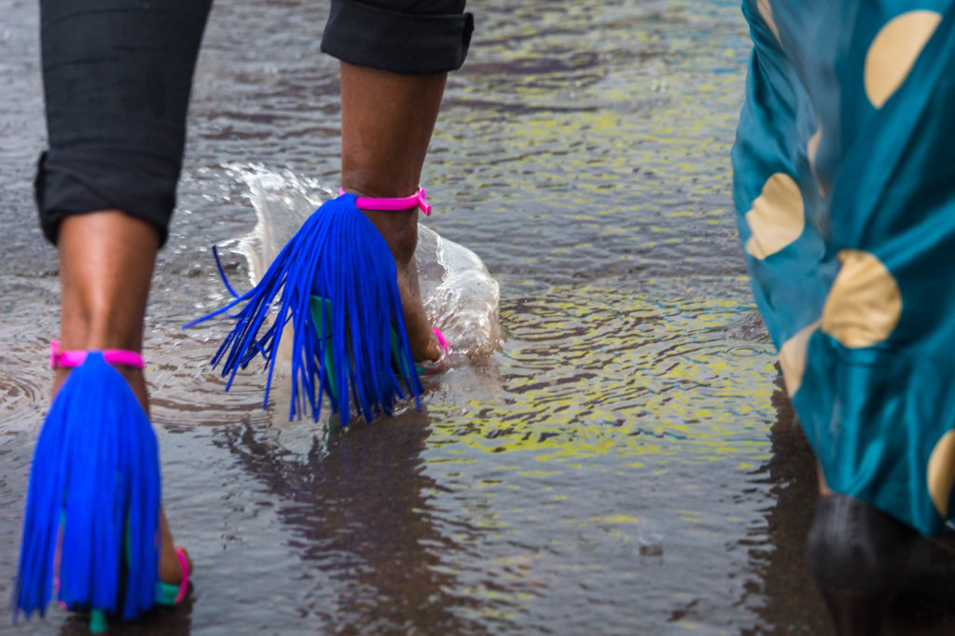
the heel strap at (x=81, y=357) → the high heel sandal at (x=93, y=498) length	11 centimetres.
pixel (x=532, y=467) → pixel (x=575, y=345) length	35 centimetres.
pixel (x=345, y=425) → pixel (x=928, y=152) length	73 centimetres.
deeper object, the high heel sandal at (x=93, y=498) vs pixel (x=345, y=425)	Pixel (x=345, y=425).
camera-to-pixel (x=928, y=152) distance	133 centimetres.
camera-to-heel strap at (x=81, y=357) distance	141 centimetres.
